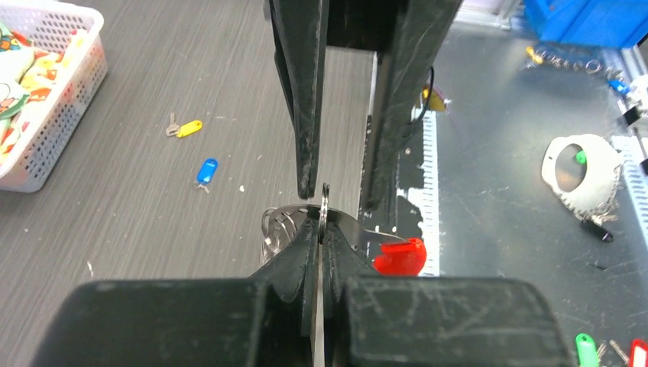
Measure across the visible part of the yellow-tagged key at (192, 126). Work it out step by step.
True span ≈ 4.7 cm
Edges: (177, 133), (202, 123)
Span in the image = √((202 - 177)² + (133 - 123)²) = 27 px
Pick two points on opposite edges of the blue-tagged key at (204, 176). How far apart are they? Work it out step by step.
True span ≈ 5.2 cm
Edges: (201, 187), (211, 158)
Span in the image = √((211 - 201)² + (187 - 158)²) = 31 px
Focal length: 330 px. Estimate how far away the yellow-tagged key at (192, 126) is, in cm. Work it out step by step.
Depth = focal length · true span / span in the image = 330 · 4.7 / 27 = 57.4 cm
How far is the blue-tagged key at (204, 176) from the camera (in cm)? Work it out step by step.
Depth = focal length · true span / span in the image = 330 · 5.2 / 31 = 55.4 cm
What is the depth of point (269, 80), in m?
0.645
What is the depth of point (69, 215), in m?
0.501
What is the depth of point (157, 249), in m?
0.484
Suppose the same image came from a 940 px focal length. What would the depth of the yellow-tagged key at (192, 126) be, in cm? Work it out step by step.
Depth = focal length · true span / span in the image = 940 · 4.7 / 27 = 163.6 cm
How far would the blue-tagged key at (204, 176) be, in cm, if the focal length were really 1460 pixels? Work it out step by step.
Depth = focal length · true span / span in the image = 1460 · 5.2 / 31 = 244.9 cm
